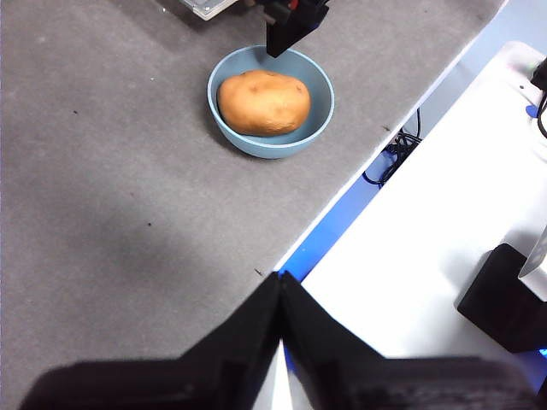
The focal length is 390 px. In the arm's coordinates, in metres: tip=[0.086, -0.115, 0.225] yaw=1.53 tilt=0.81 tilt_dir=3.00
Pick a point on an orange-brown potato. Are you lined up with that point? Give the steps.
Orange-brown potato: pixel (262, 102)
Spot straight below the gripper: (253, 355)
Offset right in the image ≈ 0.001 m
Offset up in the image ≈ 0.222 m
Image right, in the arm's axes = (cos(yaw), sin(yaw)) = (cos(1.53), sin(1.53)) = (0.041, 0.999)
Image up, in the arm's axes = (-sin(yaw), cos(yaw)) = (-0.999, 0.041)
Move = offset right × image right + offset up × image up = 0.001 × (0.041, 0.999) + 0.222 × (-0.999, 0.041) = (-0.222, 0.010) m
New position = tip + move = (0.086, -0.115) + (-0.222, 0.010) = (-0.136, -0.105) m
Distance to move = √((-0.222)² + 0.010²) = 0.222 m
Lined up (within 0.02 m)? 0.222 ≥ 0.02, so no
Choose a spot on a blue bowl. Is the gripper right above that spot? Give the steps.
Blue bowl: pixel (319, 120)
Spot straight below the gripper: (253, 355)
Offset right in the image ≈ 0.057 m
Offset up in the image ≈ 0.214 m
Image right, in the arm's axes = (cos(yaw), sin(yaw)) = (cos(1.53), sin(1.53)) = (0.041, 0.999)
Image up, in the arm's axes = (-sin(yaw), cos(yaw)) = (-0.999, 0.041)
Move = offset right × image right + offset up × image up = 0.057 × (0.041, 0.999) + 0.214 × (-0.999, 0.041) = (-0.211, 0.066) m
New position = tip + move = (0.086, -0.115) + (-0.211, 0.066) = (-0.125, -0.049) m
Distance to move = √((-0.211)² + 0.066²) = 0.221 m
Lined up (within 0.02 m)? 0.221 ≥ 0.02, so no
